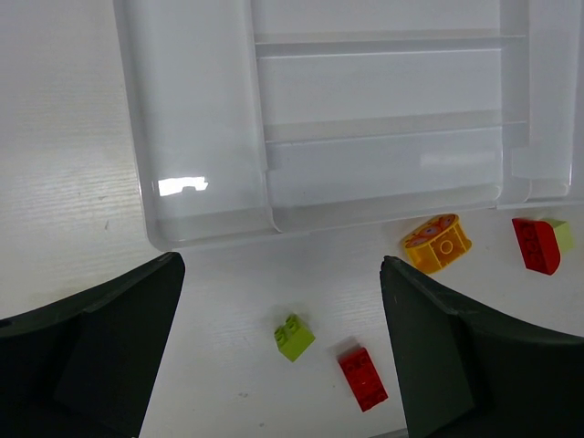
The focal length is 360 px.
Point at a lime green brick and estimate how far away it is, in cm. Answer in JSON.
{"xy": [293, 337], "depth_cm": 33.5}
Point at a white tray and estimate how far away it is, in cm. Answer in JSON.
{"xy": [286, 116], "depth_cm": 33.4}
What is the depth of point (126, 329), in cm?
10.1
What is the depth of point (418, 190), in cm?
36.9
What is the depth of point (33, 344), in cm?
6.6
